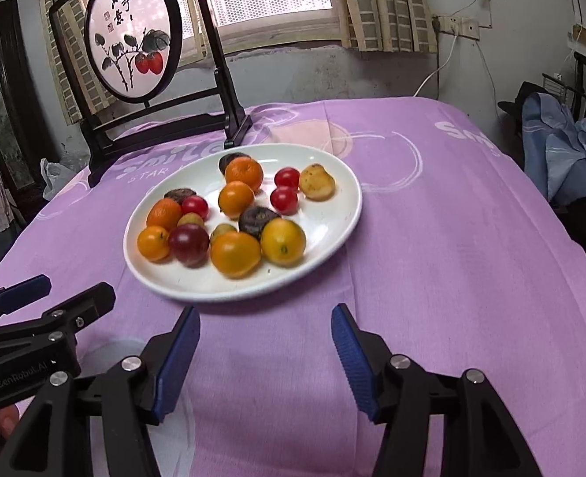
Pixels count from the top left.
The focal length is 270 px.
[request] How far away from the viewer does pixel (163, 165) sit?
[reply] I'd say 419 millimeters.
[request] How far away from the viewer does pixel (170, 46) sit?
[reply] I'd say 314 millimeters.
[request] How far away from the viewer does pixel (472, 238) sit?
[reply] I'd say 218 millimeters.
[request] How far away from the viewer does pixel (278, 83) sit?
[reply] I'd say 941 millimeters.
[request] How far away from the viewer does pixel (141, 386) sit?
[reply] I'd say 64 millimeters.
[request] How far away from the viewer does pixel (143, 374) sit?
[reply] I'd say 67 millimeters.
